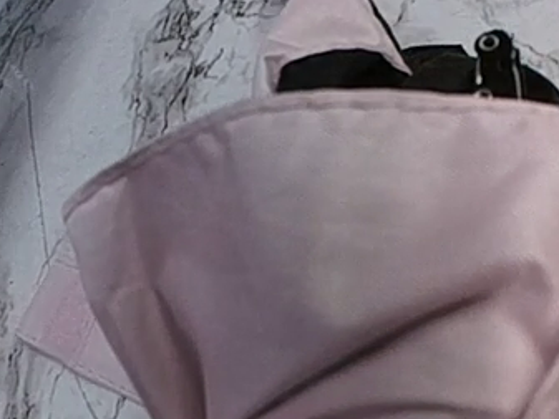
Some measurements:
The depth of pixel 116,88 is 213 millimeters.
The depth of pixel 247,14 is 206 millimeters.
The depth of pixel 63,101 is 225 millimeters.
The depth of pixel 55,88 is 235 millimeters.
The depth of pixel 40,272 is 176 millimeters.
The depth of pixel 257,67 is 184 millimeters.
